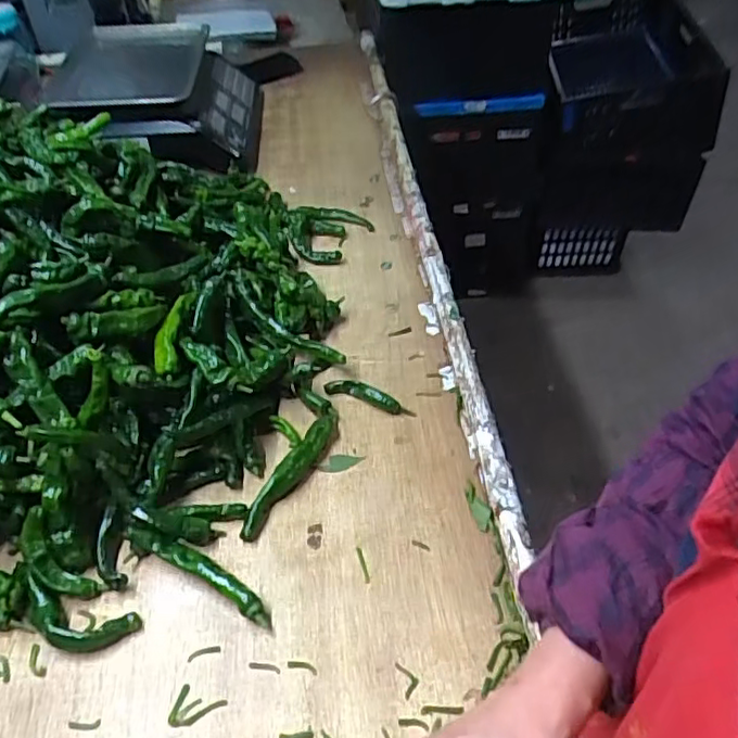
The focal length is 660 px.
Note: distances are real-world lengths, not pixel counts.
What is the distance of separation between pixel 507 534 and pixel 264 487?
0.236 metres

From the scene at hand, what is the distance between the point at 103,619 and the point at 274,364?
0.293 metres

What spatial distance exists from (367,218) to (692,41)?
1463 millimetres

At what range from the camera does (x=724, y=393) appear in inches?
15.71

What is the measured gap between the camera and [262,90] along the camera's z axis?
144.8 centimetres

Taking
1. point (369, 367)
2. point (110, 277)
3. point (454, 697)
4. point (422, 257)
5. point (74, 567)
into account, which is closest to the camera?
point (454, 697)

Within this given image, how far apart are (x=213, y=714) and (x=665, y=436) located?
15.67 inches

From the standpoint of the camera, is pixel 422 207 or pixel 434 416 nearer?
pixel 434 416

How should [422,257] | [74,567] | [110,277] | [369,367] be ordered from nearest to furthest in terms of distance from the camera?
[74,567]
[110,277]
[369,367]
[422,257]

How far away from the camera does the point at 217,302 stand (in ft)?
2.481

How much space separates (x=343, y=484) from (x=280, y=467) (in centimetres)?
6.7

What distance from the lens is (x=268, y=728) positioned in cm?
50.7

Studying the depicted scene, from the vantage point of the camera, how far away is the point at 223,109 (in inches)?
48.84

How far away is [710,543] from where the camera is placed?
26.0cm

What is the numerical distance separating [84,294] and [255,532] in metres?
0.284

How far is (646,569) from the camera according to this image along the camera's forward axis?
0.353m

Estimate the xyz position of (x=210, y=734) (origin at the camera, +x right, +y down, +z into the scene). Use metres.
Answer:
(-0.123, 0.282, 0.508)

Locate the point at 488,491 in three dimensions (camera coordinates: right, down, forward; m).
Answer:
(0.117, 0.119, 0.644)

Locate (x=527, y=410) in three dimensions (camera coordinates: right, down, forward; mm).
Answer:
(441, 116, 1825)

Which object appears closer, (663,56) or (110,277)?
(110,277)

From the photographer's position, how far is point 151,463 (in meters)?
0.627

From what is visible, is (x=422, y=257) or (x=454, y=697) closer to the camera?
(x=454, y=697)

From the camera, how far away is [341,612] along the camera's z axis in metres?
0.571
